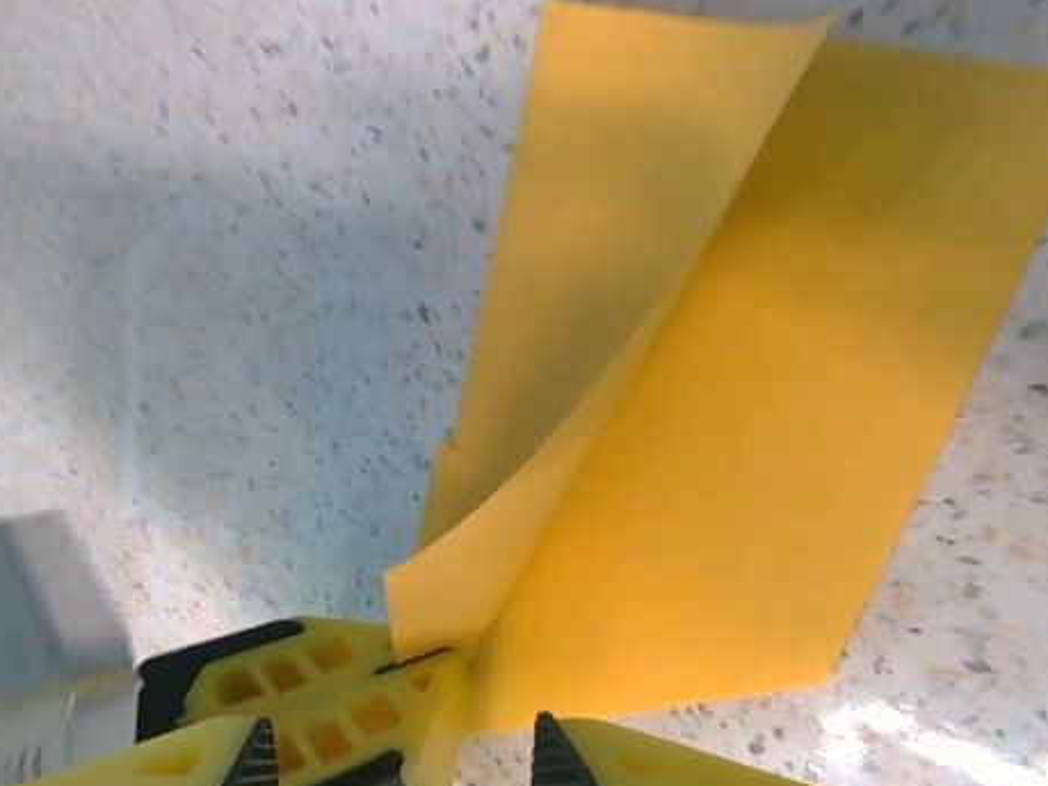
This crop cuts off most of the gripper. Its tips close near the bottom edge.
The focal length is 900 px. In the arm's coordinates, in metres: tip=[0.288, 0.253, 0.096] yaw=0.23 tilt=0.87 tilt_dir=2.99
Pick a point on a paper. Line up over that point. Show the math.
Paper: at (715, 389)
Going straight down, the gripper lands at: (796, 565)
Error right in the image ≈ -0.016 m
Error up in the image ≈ 0.028 m
Image right, in the arm's axes = (cos(yaw), sin(yaw)) = (cos(0.23), sin(0.23)) = (0.974, 0.228)
Image up, in the arm's axes = (-sin(yaw), cos(yaw)) = (-0.228, 0.974)
Move = error right · image right + error up · image up = -0.016 · (0.974, 0.228) + 0.028 · (-0.228, 0.974) = (-0.022, 0.024) m
Target = tip + move = (0.288, 0.253) + (-0.022, 0.024) = (0.266, 0.277) m
Distance to move = √((-0.022)² + 0.024²) = 0.033 m
Lined up before the move (within 0.02 m)? 0.033 ≥ 0.02, so no
